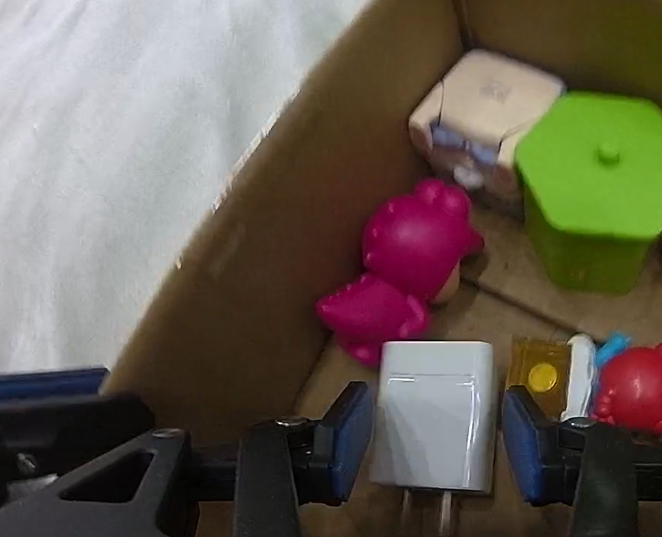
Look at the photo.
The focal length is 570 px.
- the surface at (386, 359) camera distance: 16.0cm.
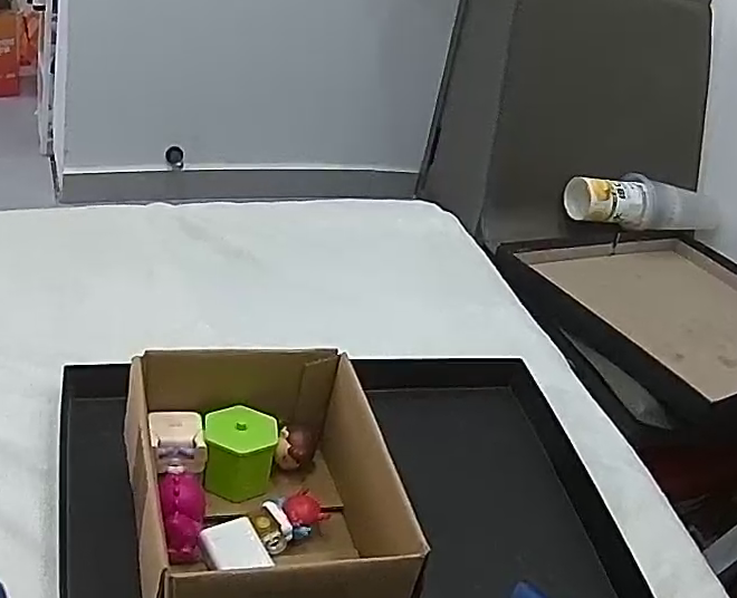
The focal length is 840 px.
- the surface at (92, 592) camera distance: 47.0cm.
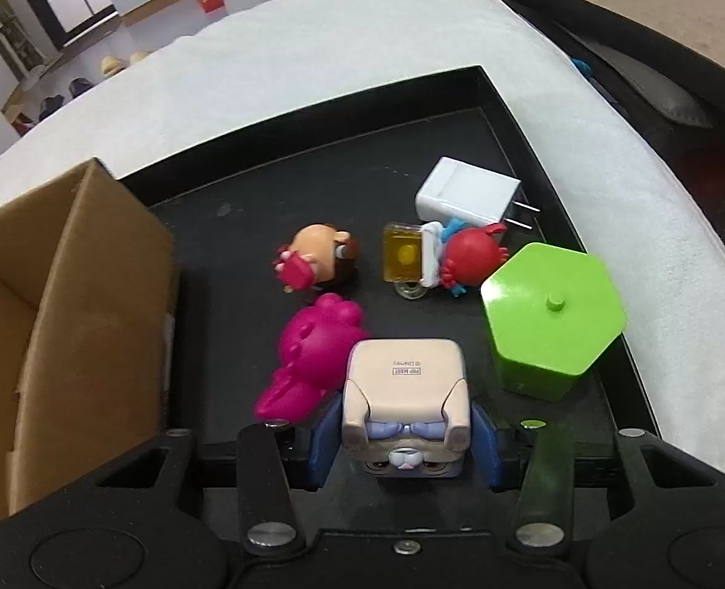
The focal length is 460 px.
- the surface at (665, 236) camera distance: 19.1cm.
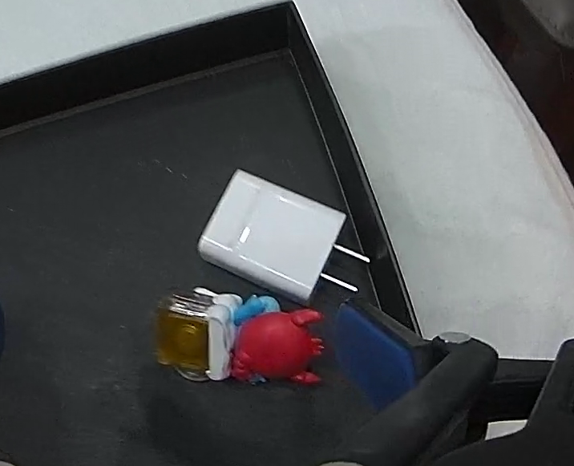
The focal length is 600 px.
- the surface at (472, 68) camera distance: 25.1cm.
